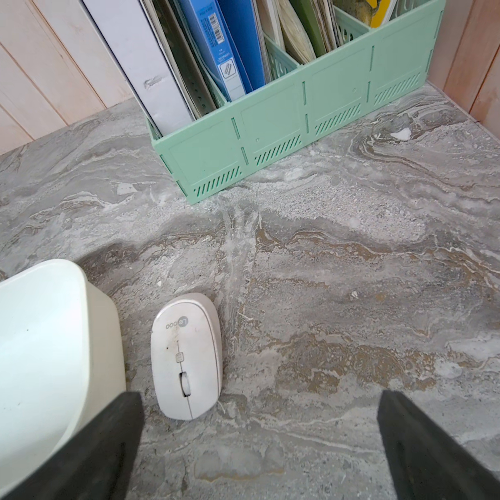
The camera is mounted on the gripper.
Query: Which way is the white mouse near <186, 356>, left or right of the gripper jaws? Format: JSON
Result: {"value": "left"}
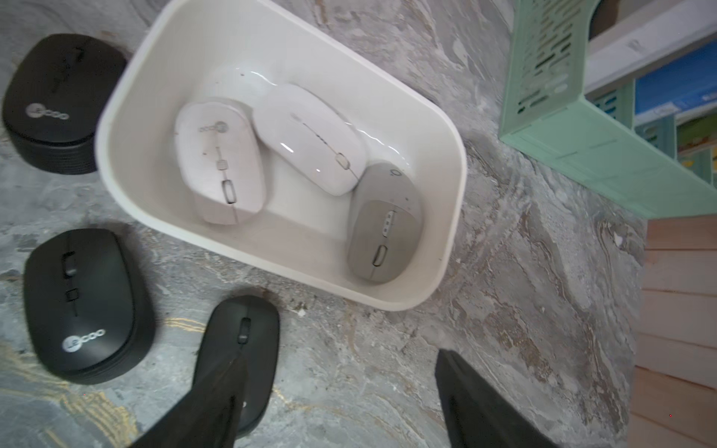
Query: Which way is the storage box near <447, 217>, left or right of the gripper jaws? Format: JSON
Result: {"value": "right"}
